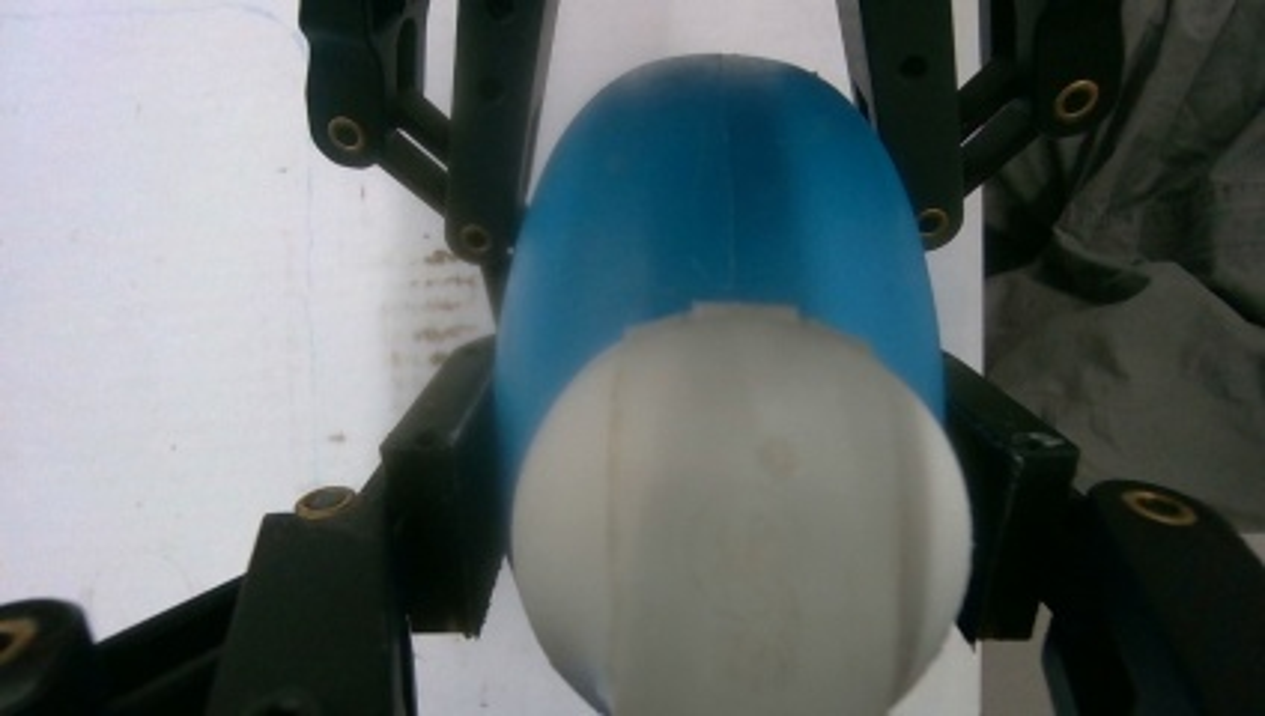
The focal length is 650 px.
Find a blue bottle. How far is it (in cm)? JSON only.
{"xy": [717, 210], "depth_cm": 5.5}
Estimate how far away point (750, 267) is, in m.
0.052
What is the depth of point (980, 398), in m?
0.081
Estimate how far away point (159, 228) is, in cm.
29.7
